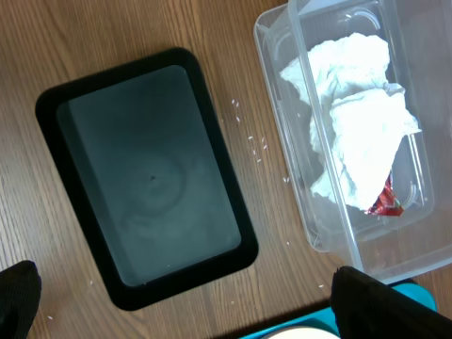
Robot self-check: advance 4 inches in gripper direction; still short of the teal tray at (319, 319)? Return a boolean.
true
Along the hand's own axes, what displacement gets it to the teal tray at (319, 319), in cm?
right by 18.7 centimetres; down by 30.6 centimetres; forward by 22.2 centimetres
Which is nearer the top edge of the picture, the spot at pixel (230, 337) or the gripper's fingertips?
the gripper's fingertips
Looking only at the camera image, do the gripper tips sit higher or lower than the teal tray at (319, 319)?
higher
